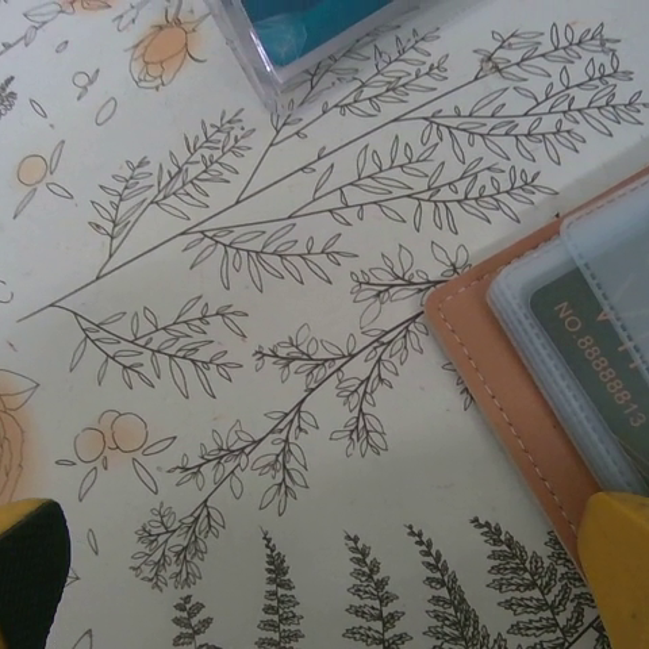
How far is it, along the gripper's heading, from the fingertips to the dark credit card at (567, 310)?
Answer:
2.3 cm
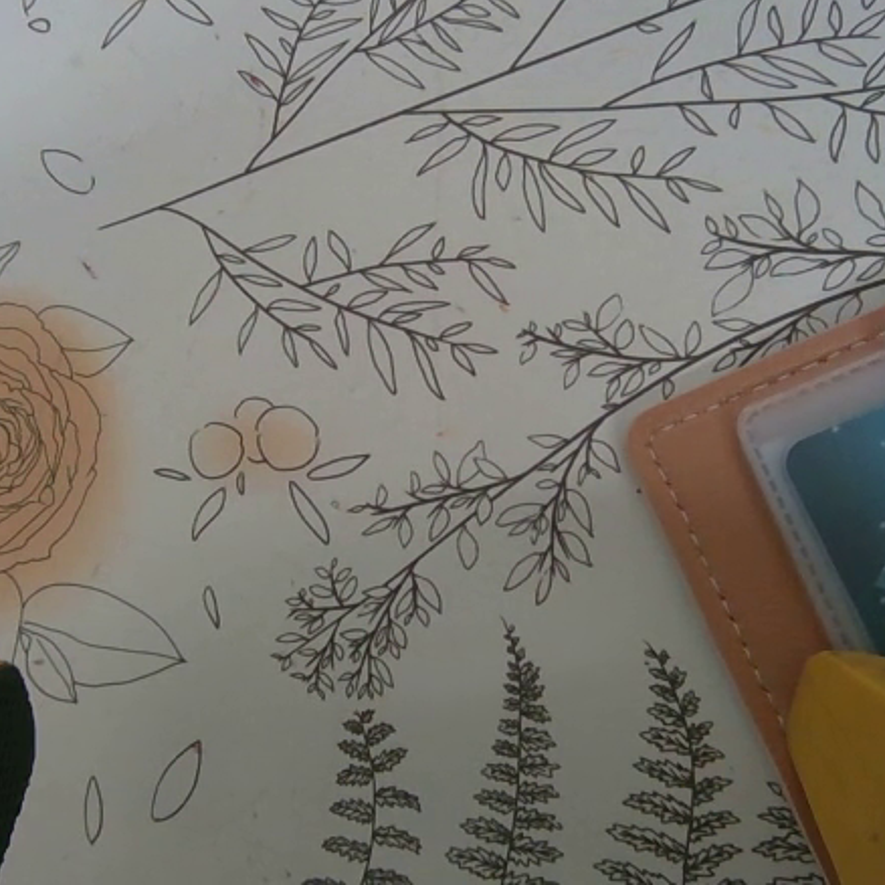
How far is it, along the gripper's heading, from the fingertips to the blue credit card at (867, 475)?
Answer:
1.3 cm
